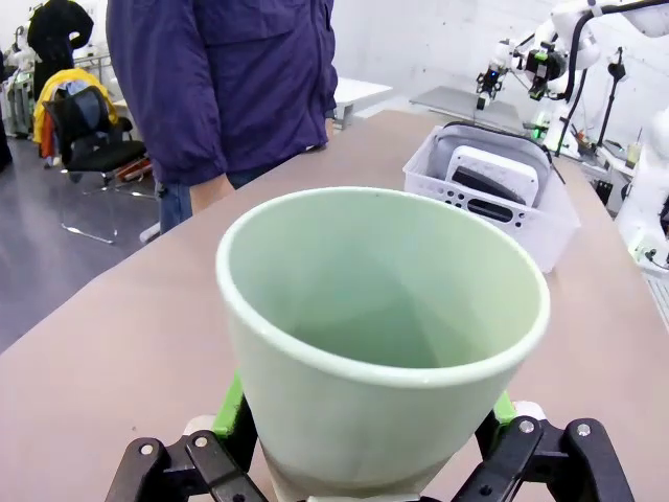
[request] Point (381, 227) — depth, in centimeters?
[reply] 12.3 centimeters.
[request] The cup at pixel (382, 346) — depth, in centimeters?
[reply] 14.1 centimeters.
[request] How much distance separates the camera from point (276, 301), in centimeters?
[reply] 11.9 centimeters.
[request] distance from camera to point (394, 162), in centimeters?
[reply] 64.8 centimeters.
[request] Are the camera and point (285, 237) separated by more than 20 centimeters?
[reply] No.
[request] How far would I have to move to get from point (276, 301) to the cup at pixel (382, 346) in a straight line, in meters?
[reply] 0.046 meters.
